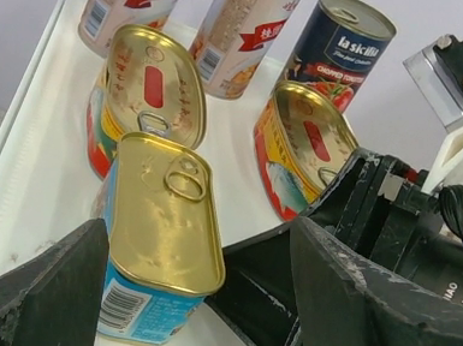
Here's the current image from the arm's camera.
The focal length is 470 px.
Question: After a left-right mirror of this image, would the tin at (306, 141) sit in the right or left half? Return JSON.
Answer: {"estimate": "left"}

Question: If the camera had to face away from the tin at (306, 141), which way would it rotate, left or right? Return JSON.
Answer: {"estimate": "left"}

